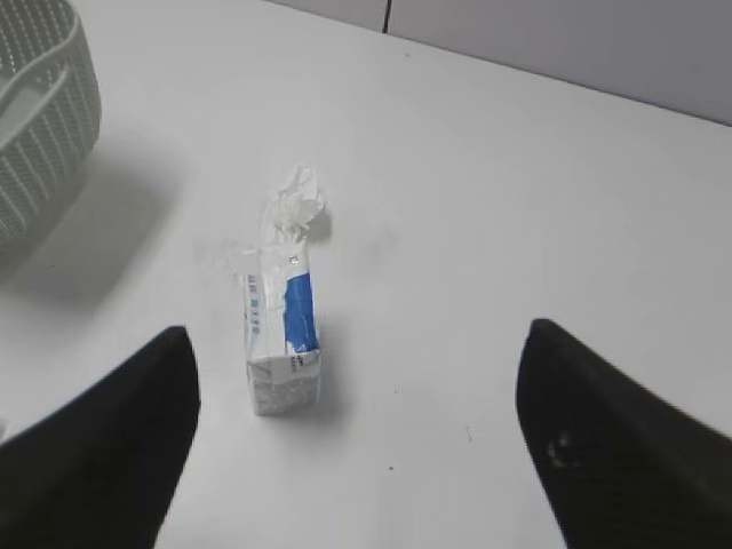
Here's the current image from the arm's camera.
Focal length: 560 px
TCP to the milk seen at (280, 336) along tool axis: 5 inches
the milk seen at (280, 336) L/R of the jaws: Left
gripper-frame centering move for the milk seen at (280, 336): Left: 1 inch, then down: 3 inches
